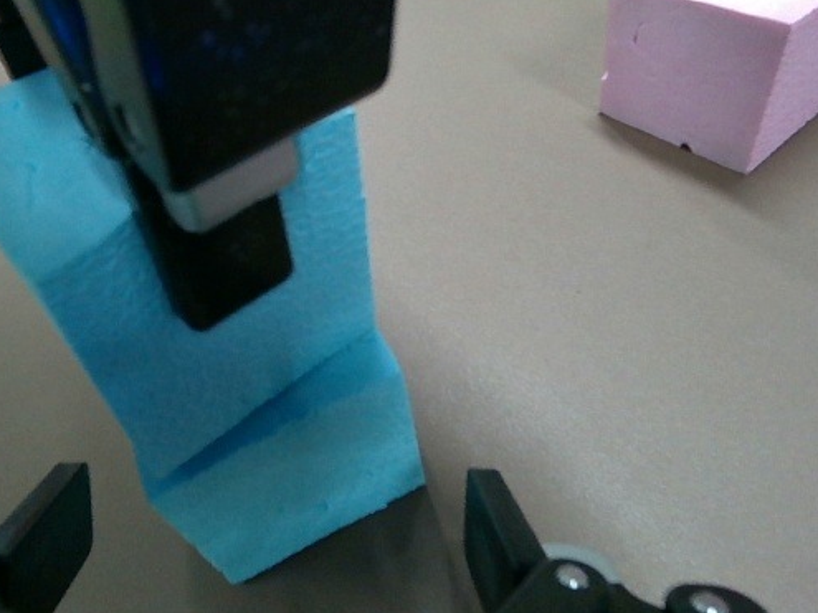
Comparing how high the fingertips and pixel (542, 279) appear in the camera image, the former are lower.
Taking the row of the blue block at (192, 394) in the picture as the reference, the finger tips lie below it.
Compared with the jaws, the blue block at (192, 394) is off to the left.
